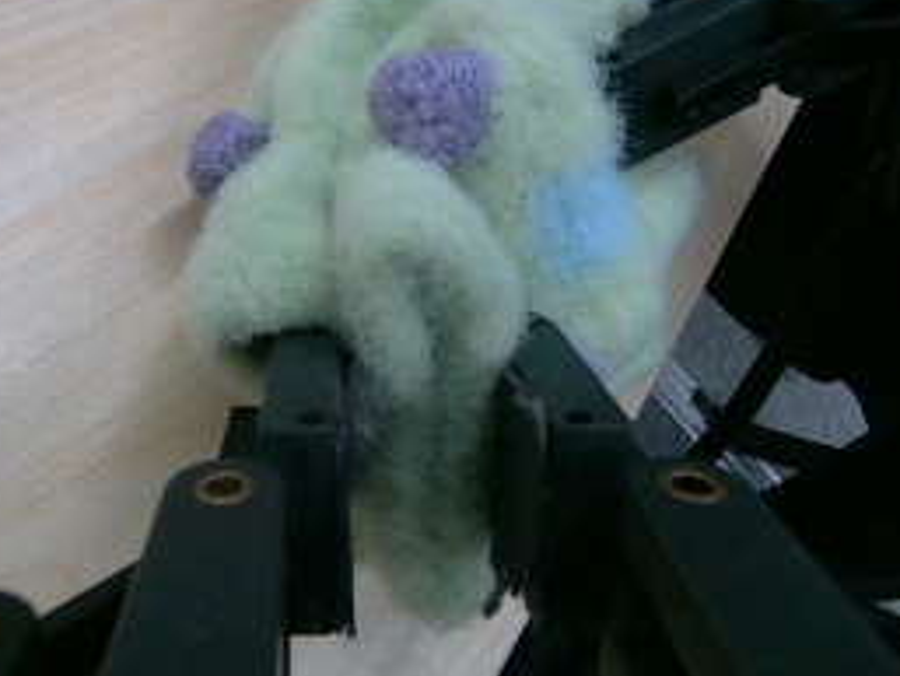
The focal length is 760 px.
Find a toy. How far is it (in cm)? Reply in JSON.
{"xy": [432, 243], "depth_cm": 8.3}
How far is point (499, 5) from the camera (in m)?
0.10
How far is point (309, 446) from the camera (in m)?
0.07
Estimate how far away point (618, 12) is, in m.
0.12
